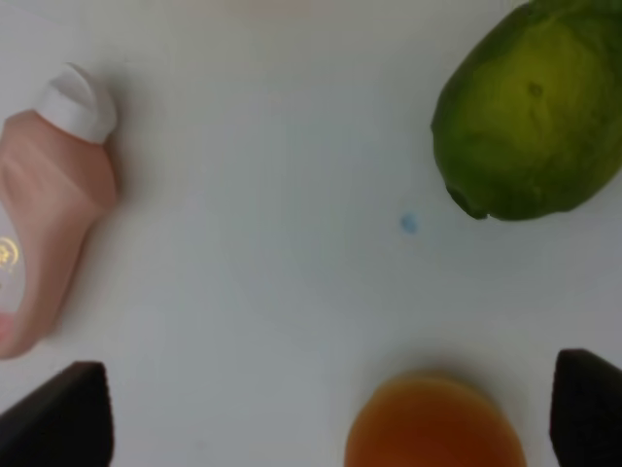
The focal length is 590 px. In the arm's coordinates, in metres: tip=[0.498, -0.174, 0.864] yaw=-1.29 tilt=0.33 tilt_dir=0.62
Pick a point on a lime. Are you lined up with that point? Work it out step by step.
Lime: at (532, 117)
Spot straight below the gripper: (343, 278)
Gap right in the image ≈ 0.058 m
Gap up in the image ≈ 0.060 m
Image right, in the arm's axes = (cos(yaw), sin(yaw)) = (cos(-1.29), sin(-1.29)) = (0.277, -0.961)
Image up, in the arm's axes = (-sin(yaw), cos(yaw)) = (0.961, 0.277)
Move = gap right * image right + gap up * image up = 0.058 * (0.277, -0.961) + 0.060 * (0.961, 0.277) = (0.074, -0.039) m
Goal = tip + move = (0.498, -0.174) + (0.074, -0.039) = (0.572, -0.213) m
Distance to move = sqrt(0.074^2 + (-0.039)^2) = 0.084 m
Lined up (within 0.02 m)? 0.084 >= 0.02, so no
